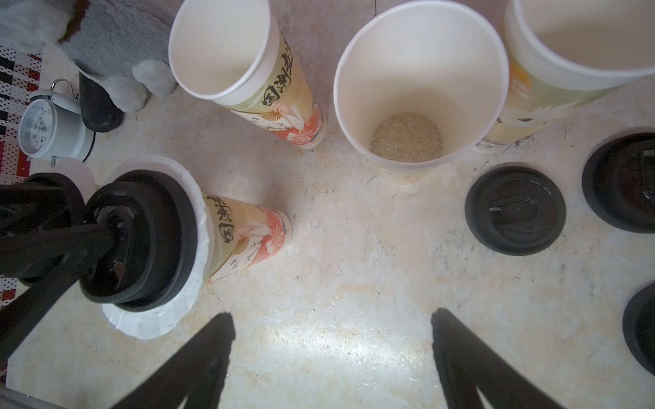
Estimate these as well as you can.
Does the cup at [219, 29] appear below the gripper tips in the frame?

No.

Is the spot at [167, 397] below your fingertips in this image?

Yes.

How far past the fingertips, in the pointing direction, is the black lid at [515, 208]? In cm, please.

About 14.7 cm along the axis.

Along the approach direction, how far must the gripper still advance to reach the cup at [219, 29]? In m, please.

0.173 m from the fingertips.

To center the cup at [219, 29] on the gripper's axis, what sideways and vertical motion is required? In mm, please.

The in-plane displacement from the gripper axis to the cup at [219, 29] amounts to 96 mm left and 123 mm up.

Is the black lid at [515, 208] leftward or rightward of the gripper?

Right for the black lid at [515, 208].

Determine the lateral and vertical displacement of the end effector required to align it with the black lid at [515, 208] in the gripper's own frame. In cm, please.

Move the gripper 18.9 cm right and 2.4 cm down.

